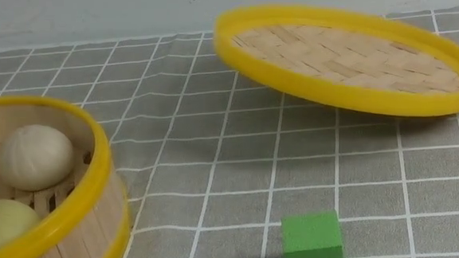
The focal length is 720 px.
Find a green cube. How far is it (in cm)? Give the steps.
Location: (310, 230)
Endpoints: (284, 256), (341, 249)
Apparent size = √((341 − 284)² + (256 − 249)²) = 57 px
Actual size ≈ 3.3 cm
Distance from the camera = focal length × actual size / apparent size = 720 × 3.3 / 57 = 41.7 cm
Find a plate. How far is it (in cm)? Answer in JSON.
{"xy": [353, 61], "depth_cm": 62.7}
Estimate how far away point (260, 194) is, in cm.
51.9
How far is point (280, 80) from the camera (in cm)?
50.0
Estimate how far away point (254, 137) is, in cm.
58.4
